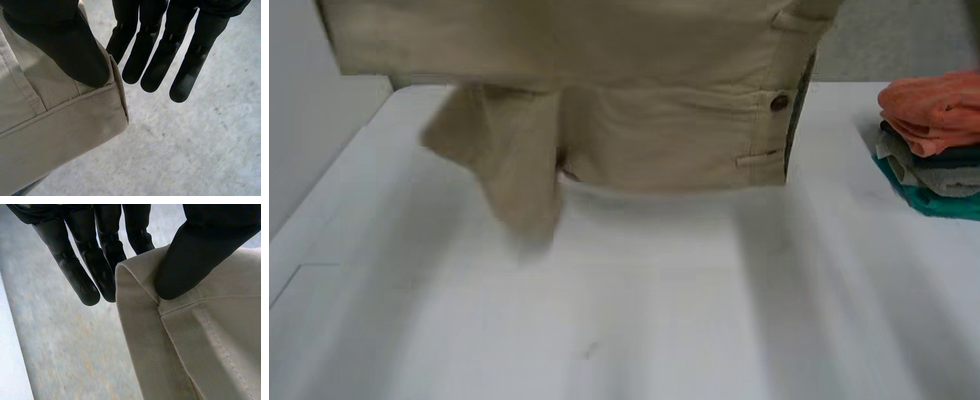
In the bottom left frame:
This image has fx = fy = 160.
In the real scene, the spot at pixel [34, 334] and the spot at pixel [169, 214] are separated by 97.1 centimeters, point to point.
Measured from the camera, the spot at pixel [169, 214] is 95.0 centimeters away.
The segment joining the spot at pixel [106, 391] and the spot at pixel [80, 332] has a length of 26.0 centimeters.
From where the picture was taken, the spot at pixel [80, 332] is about 69.3 centimeters away.
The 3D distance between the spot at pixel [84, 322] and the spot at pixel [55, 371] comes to 22.6 centimeters.
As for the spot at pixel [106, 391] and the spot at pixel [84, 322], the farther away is the spot at pixel [84, 322].
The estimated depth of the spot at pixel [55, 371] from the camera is 63.9 centimeters.
